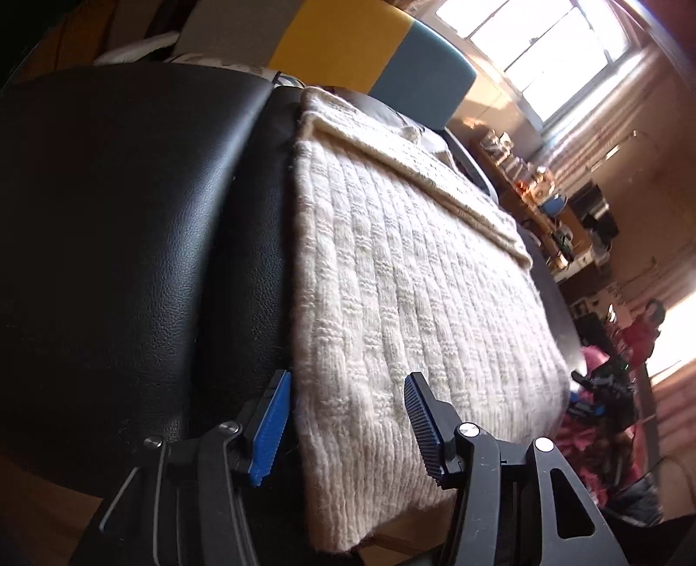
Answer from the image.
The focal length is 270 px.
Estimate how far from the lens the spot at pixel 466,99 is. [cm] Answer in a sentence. The range from the camera to the spot at pixel 466,99 is 99.8 cm.
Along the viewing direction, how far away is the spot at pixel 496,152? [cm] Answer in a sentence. The camera sees the spot at pixel 496,152 at a depth of 111.1 cm.
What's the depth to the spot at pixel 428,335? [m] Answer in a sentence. The spot at pixel 428,335 has a depth from the camera of 0.182 m.
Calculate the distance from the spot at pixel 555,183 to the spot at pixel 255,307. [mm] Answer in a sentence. The real-world distance between the spot at pixel 555,183 and the spot at pixel 255,307 is approximately 1899 mm.
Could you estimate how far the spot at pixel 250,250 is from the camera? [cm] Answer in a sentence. Along the camera's viewing axis, the spot at pixel 250,250 is 15.7 cm out.
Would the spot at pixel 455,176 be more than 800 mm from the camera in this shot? no
